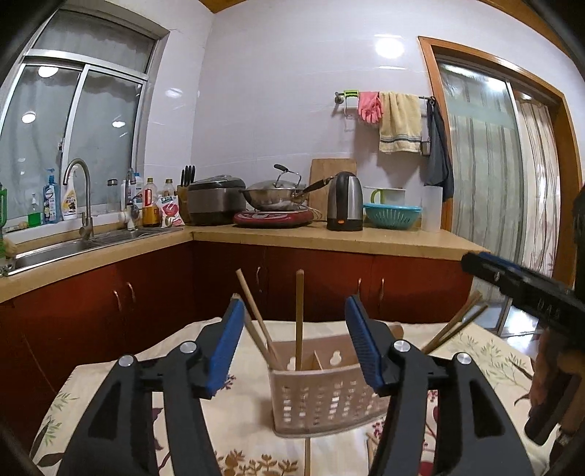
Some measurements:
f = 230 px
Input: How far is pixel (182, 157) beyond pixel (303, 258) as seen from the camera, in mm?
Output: Depth difference is 675 millimetres.
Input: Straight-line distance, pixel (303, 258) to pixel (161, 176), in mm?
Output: Roughly 1168 millimetres in a straight line.
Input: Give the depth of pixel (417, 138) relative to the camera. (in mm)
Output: Pixel (417, 138) sits about 942 millimetres away.
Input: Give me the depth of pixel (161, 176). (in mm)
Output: The depth is 1261 millimetres.
